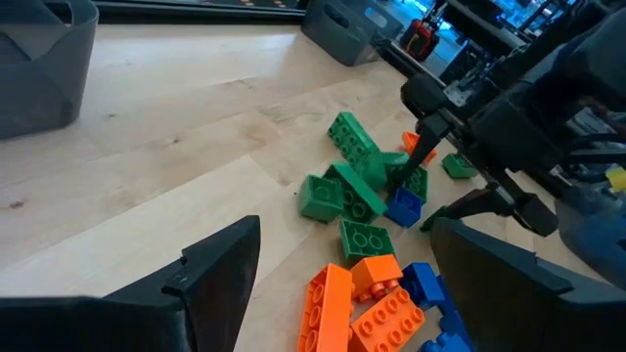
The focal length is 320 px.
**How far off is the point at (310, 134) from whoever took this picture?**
374 mm

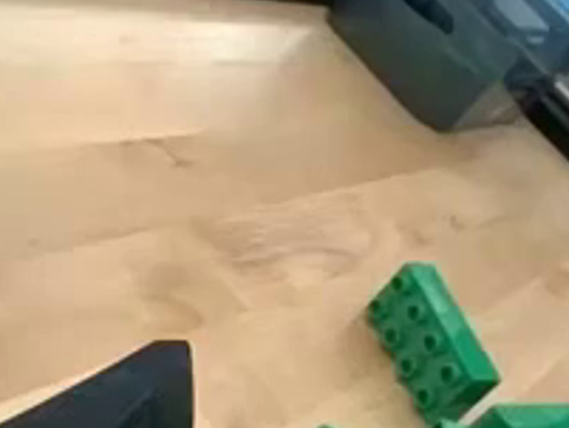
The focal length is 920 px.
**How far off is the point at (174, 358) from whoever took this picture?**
101 mm

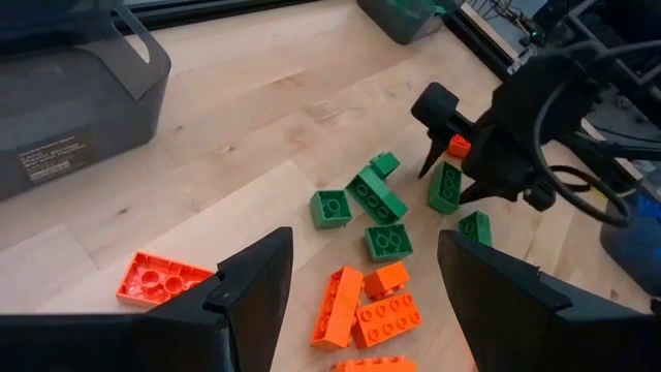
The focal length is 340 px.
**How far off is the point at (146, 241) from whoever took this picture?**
265 mm

